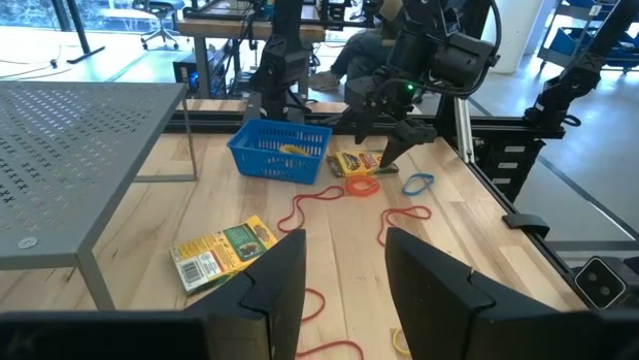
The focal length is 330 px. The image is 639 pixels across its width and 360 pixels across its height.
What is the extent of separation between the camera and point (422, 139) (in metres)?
0.479

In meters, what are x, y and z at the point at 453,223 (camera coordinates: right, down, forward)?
(0.193, 0.062, 0.478)

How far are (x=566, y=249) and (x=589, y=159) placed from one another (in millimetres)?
1279

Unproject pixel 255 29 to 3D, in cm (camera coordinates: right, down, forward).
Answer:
(-33.3, -77.9, 173.2)

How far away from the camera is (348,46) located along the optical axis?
7.220 ft

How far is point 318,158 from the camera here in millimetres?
510

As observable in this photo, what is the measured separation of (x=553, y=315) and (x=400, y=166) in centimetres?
58.1

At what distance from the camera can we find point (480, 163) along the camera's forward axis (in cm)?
75.8

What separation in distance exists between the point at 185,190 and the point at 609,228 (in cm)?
229.6

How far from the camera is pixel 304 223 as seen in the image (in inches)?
18.16

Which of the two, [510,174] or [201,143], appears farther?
[510,174]

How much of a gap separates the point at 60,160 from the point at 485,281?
33.0cm

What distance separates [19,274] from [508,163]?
87.2 centimetres

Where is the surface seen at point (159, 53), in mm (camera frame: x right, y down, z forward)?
(-1891, -1496, 3932)

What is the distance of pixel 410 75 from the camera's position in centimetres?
49.1

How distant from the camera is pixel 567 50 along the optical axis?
3545mm

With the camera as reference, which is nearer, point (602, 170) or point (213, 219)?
point (213, 219)

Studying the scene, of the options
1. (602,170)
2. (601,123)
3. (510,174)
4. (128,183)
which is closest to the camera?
(128,183)

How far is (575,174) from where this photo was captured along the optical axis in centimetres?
234.0

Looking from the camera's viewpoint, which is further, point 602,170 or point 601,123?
point 601,123

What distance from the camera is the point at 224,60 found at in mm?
2479

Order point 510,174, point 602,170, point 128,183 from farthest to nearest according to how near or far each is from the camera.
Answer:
point 602,170 > point 510,174 > point 128,183

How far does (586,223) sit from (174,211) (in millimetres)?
2247
